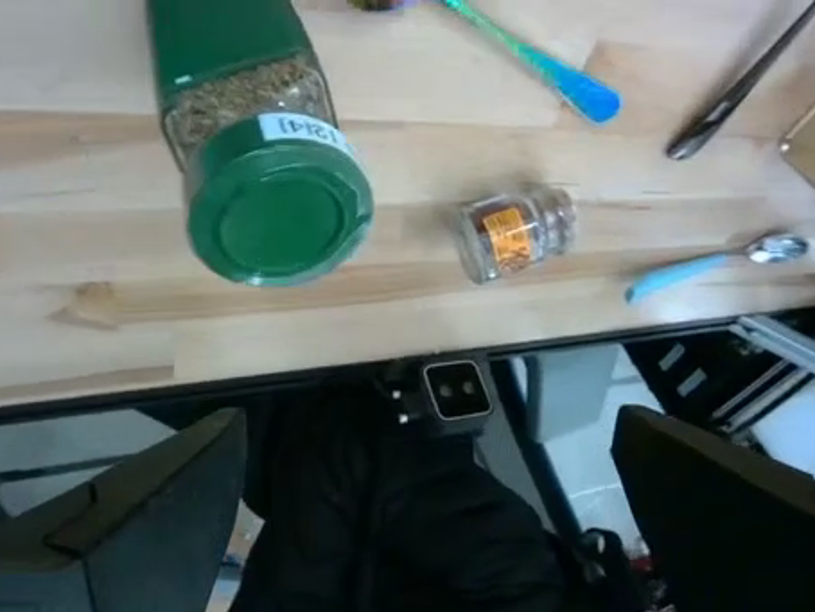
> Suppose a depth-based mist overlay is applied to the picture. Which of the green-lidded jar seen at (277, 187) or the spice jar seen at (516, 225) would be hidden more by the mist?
The spice jar.
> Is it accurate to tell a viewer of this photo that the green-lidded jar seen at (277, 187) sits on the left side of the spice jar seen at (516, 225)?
Yes.
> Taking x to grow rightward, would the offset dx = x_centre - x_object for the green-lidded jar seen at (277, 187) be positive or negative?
Positive.
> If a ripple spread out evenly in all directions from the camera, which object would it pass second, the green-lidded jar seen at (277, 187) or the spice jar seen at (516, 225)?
The spice jar.
